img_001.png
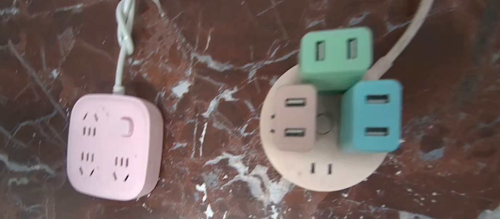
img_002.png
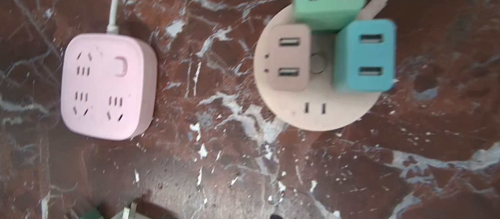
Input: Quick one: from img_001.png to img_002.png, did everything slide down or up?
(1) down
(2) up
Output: 2
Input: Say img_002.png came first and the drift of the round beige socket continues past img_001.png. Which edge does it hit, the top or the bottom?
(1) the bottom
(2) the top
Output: 1
